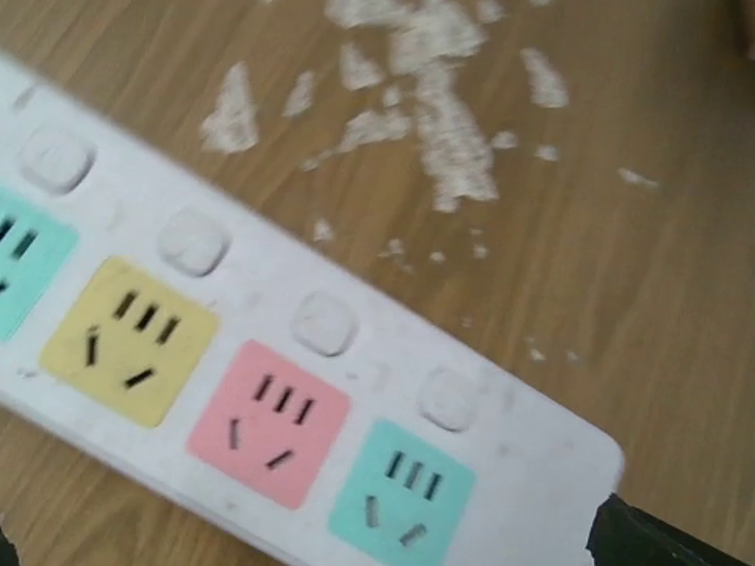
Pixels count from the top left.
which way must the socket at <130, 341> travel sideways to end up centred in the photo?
Right.

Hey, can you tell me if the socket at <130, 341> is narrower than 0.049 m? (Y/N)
Y.

